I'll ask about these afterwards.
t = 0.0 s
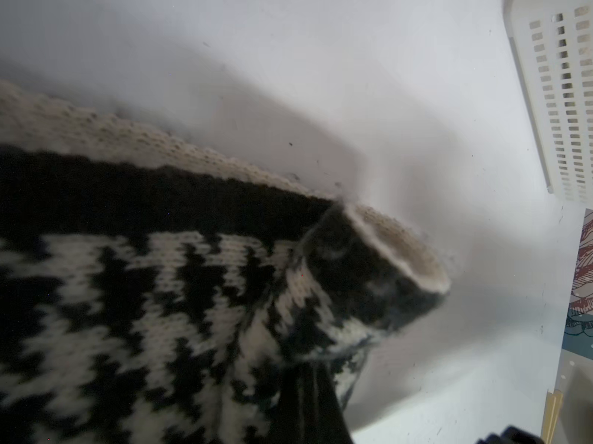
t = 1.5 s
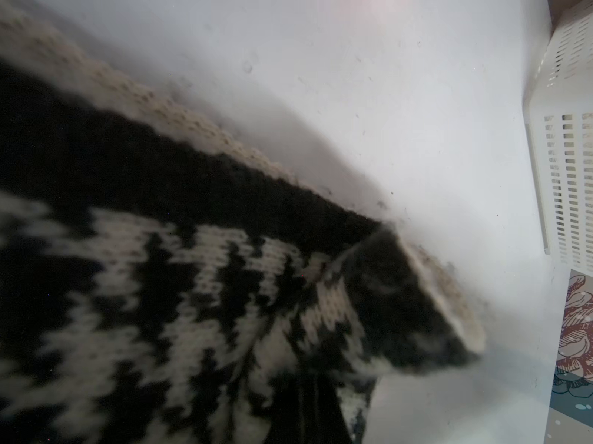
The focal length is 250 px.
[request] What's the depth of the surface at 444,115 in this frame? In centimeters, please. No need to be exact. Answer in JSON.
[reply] {"value_cm": 17}
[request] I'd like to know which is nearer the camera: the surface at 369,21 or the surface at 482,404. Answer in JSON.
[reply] {"value": "surface at 369,21"}
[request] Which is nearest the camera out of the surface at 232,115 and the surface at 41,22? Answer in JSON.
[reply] {"value": "surface at 41,22"}
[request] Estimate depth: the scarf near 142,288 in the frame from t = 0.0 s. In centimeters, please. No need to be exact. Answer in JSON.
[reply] {"value_cm": 8}
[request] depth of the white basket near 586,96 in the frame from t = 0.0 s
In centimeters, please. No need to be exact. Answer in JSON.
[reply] {"value_cm": 21}
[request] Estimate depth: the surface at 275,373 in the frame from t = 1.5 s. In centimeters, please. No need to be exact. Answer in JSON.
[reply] {"value_cm": 8}
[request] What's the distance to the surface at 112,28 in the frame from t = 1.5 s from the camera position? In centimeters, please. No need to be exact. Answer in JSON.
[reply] {"value_cm": 7}
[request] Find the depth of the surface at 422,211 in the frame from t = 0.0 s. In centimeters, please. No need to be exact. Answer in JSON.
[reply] {"value_cm": 17}
